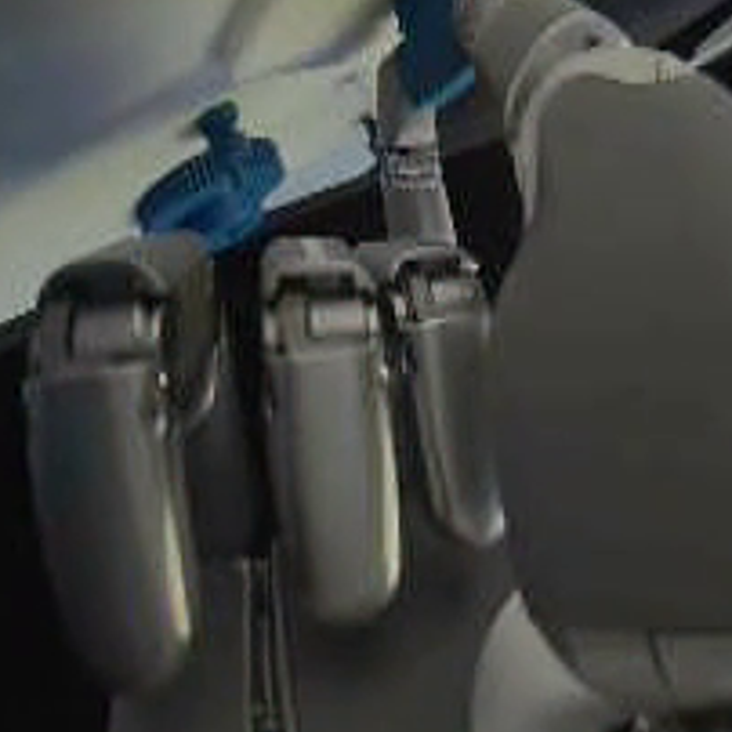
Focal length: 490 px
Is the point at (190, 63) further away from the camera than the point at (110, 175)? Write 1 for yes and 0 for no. 0
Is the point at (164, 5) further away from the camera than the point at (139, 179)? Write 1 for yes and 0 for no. 0
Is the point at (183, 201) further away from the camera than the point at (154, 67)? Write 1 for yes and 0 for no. 1
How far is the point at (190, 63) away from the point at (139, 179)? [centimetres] 5.9
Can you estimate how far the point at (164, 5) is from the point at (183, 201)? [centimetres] 8.8
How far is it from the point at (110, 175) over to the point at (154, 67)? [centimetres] 5.0
